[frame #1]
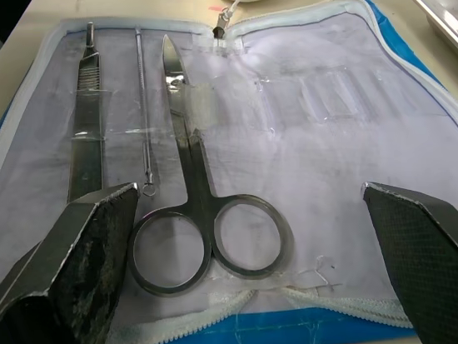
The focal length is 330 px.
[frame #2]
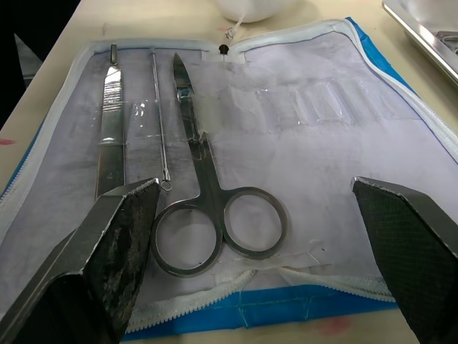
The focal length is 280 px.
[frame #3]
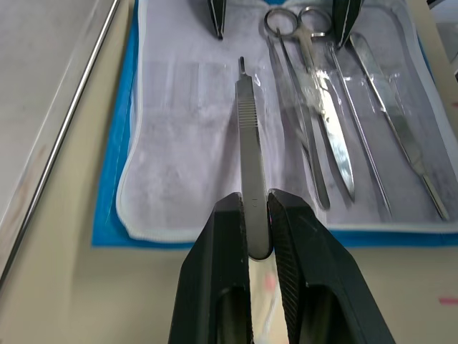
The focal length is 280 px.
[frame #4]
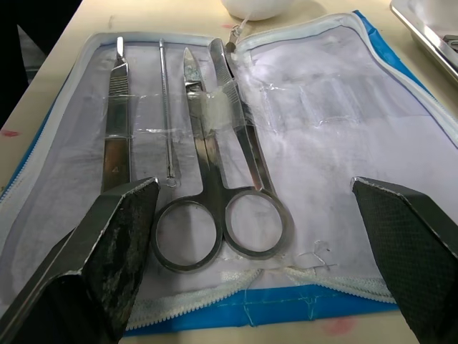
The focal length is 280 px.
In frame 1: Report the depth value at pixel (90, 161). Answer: 10.6cm
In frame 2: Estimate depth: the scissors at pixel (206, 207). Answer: 9.9cm
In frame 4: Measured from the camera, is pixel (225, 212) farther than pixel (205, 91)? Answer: No
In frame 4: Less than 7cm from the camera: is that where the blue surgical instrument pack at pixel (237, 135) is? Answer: No
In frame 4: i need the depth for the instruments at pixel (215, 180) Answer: 10.4cm
